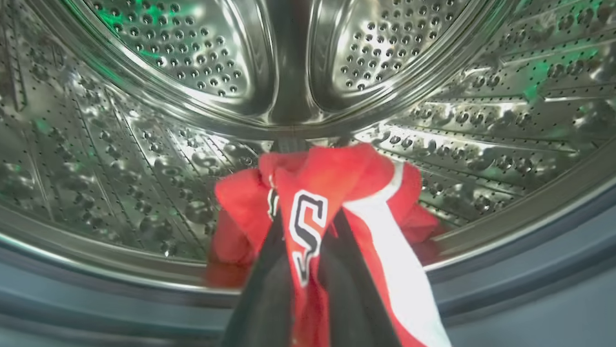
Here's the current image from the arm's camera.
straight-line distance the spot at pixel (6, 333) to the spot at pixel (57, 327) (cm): 2.0
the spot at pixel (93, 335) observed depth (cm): 15.6
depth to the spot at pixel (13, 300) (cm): 14.1
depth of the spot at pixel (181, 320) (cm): 16.9
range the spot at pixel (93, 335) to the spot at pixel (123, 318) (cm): 1.4
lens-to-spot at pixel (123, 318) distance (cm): 16.5
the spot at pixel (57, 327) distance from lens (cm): 15.0
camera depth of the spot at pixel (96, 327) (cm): 15.8
